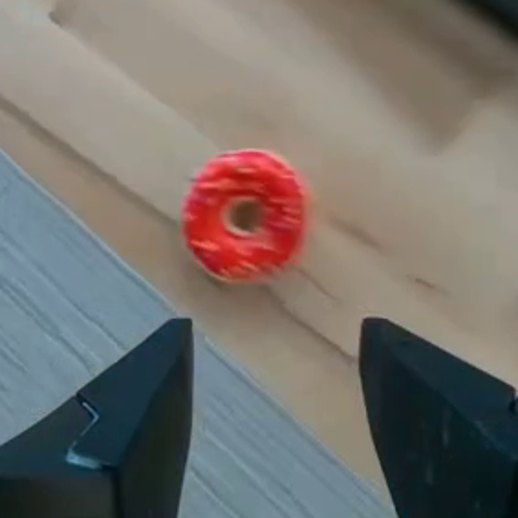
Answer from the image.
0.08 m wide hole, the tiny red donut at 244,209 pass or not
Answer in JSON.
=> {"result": true}
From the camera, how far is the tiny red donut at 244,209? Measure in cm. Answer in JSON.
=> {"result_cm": 21.2}
